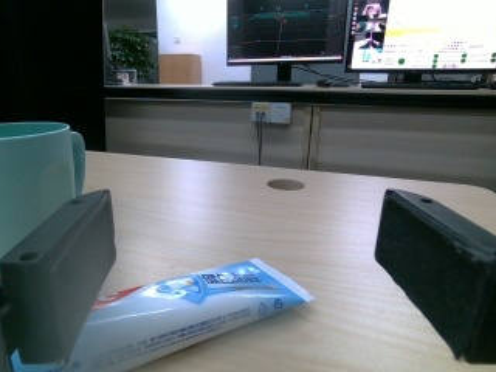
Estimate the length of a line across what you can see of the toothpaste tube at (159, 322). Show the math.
Actual span ≈ 3.6 cm
Opposite edges: (147, 285), (169, 351)
Span in pixels = √((169 - 147)² + (351 - 285)²) = 70 px
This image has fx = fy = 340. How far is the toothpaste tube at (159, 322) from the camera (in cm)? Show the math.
Depth = focal length · actual span / span in pixels = 340 · 3.6 / 70 = 17.5 cm
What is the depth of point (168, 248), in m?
0.28
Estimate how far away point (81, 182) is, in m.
0.30
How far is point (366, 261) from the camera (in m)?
0.26
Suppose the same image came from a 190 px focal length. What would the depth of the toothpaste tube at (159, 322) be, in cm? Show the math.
Depth = focal length · actual span / span in pixels = 190 · 3.6 / 70 = 9.8 cm
